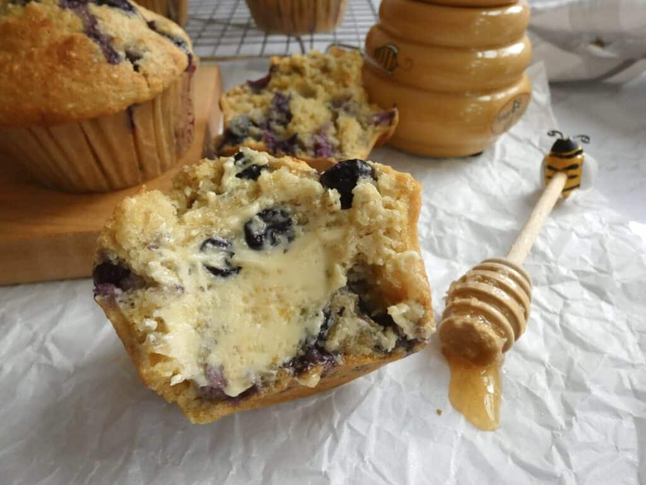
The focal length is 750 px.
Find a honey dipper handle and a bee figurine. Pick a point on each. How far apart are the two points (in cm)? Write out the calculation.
Honey dipper handle: at (537, 219), depth ≈ 21.4 cm
Bee figurine: at (565, 160), depth ≈ 23.1 cm
Offset across the image ≈ 2.3 cm
Depth offset = 23.1 - 21.4 = 1.7 cm
Straight-line distance = √(offset across the image² + depth offset²) = √(2.3² + 1.7²) = 2.9 cm
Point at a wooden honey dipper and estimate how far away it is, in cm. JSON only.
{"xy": [501, 299], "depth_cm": 17.8}
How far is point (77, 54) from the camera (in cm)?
18.8
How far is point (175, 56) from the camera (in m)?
0.206
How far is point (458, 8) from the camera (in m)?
0.222
